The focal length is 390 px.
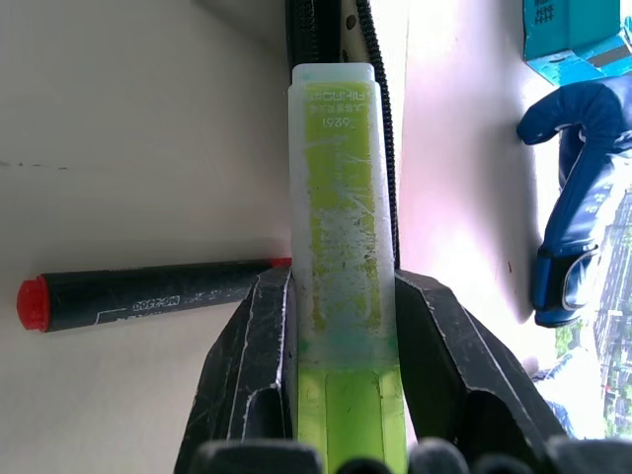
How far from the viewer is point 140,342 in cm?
13.7

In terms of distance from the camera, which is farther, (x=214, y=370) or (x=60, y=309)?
(x=60, y=309)

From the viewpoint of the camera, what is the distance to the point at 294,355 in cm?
7.6

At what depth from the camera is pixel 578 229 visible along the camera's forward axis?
0.374m

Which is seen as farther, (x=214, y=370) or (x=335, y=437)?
(x=335, y=437)

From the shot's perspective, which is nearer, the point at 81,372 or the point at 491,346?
the point at 491,346

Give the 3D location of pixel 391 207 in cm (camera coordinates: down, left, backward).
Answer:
(-0.8, -2.3, -11.3)

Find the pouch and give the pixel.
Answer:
[326, 25]

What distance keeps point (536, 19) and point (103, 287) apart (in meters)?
0.501

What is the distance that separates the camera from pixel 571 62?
1.402ft

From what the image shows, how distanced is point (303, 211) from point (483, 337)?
0.150 feet

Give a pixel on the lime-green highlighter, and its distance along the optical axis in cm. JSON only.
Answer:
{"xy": [340, 198], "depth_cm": 9.0}

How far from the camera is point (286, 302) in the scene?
0.079 metres

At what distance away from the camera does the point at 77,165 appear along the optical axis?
0.127 meters

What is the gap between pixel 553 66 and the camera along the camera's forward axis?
0.439m

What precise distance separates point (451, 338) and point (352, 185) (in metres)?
0.041

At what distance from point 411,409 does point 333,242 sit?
0.038 m

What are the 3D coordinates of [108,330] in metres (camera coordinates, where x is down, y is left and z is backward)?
(0.031, 0.068, -0.130)

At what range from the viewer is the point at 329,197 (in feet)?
0.296
